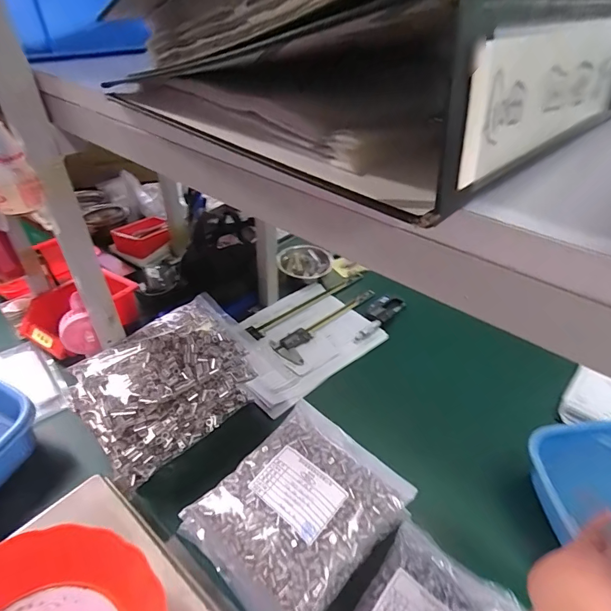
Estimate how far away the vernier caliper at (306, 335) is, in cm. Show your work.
Endpoints: (271, 347), (374, 293)
Actual size ≈ 23.3 cm
Size in pixels = √((374 − 271)² + (347 − 293)²) = 116 px
Focal length ≈ 400 px
Distance = focal length × actual size ÷ size in pixels = 400 × 23.3 ÷ 116 = 80.3 cm
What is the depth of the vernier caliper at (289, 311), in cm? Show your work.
Endpoints: (252, 336), (360, 273)
Actual size ≈ 26.5 cm
Size in pixels = √((360 − 252)² + (336 − 273)²) = 125 px
Distance = focal length × actual size ÷ size in pixels = 400 × 26.5 ÷ 125 = 84.8 cm
